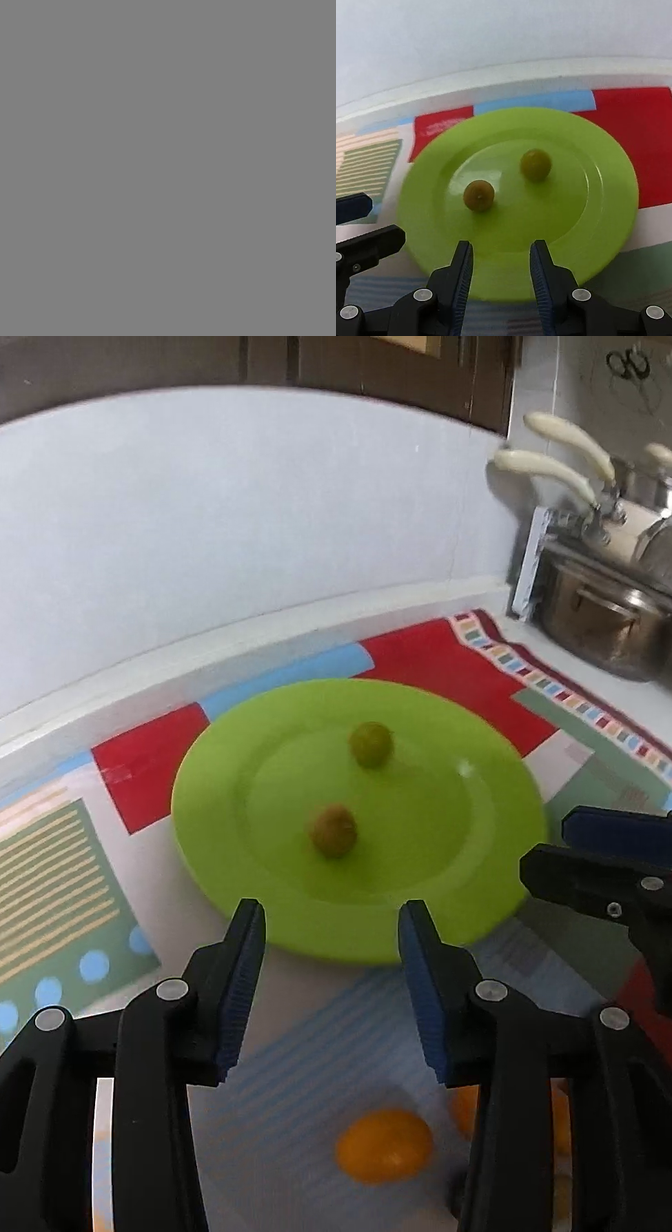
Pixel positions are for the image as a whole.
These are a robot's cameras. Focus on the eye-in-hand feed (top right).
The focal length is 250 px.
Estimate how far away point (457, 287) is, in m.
0.09
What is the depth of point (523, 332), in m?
0.15
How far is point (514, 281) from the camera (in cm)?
16.5
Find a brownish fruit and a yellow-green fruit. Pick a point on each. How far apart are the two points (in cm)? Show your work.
Brownish fruit: at (478, 195), depth ≈ 21.5 cm
Yellow-green fruit: at (535, 164), depth ≈ 22.4 cm
Difference in the image plane ≈ 5.7 cm
Depth difference = 22.4 − 21.5 = 0.9 cm
Distance = √(difference in the image plane² + depth difference²) = √(5.7² + 0.9²) = 5.8 cm
